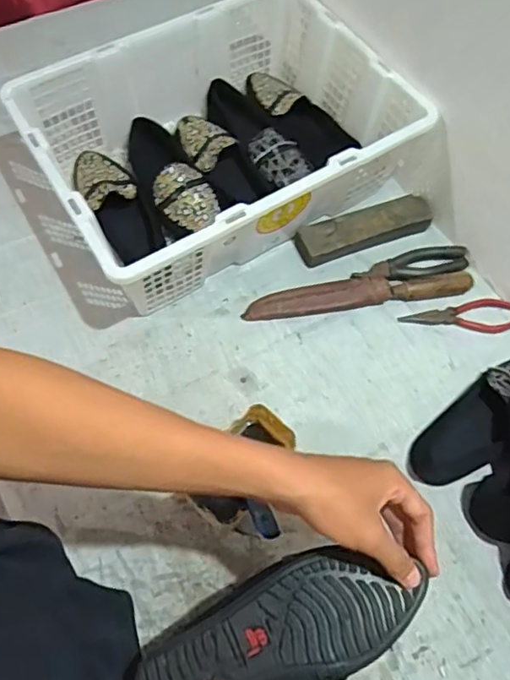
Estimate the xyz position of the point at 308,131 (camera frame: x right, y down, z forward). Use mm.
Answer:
(85, -331, 878)

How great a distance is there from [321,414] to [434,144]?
15.91 inches

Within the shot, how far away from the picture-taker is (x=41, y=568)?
477mm

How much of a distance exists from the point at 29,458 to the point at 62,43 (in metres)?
0.883

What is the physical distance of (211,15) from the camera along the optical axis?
776 mm

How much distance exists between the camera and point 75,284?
77.0 centimetres

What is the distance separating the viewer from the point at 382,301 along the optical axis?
77.8 centimetres

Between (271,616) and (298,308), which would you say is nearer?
(271,616)

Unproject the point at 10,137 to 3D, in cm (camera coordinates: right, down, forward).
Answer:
(-38.4, -31.8, 85.0)

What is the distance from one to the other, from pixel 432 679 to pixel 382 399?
28.5 cm

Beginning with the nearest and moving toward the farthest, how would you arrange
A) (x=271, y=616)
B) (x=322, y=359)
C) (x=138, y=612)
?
(x=271, y=616) < (x=138, y=612) < (x=322, y=359)

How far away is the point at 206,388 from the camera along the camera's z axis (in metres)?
0.725

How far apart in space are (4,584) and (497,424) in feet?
1.758

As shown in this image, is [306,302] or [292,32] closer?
[306,302]

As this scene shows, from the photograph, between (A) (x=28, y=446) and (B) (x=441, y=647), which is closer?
(A) (x=28, y=446)

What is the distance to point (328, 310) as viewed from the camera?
76.9 centimetres

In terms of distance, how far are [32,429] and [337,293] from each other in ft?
1.606

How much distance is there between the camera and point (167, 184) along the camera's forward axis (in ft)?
2.476

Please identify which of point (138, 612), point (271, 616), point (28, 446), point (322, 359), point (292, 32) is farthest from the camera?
point (292, 32)

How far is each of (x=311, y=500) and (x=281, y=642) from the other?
0.117m

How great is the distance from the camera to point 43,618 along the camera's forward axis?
0.424 metres

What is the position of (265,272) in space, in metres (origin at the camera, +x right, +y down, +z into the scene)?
(0.014, -0.097, 0.800)

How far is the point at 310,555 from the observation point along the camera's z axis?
481mm
